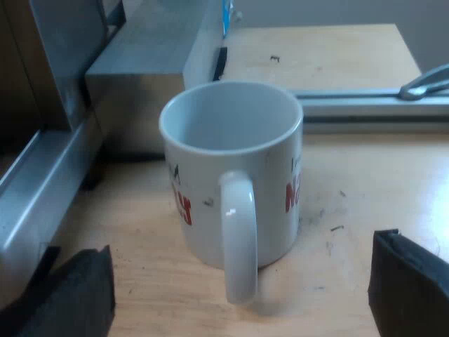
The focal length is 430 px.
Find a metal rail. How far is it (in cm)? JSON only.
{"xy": [372, 105], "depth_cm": 37.2}
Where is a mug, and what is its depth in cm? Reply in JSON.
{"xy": [231, 175], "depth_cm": 22.0}
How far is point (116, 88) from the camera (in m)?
0.339
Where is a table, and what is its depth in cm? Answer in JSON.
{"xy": [379, 189], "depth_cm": 32.8}
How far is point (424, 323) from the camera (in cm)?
8.4
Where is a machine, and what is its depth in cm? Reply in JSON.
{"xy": [42, 175], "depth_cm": 28.0}
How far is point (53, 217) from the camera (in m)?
0.282
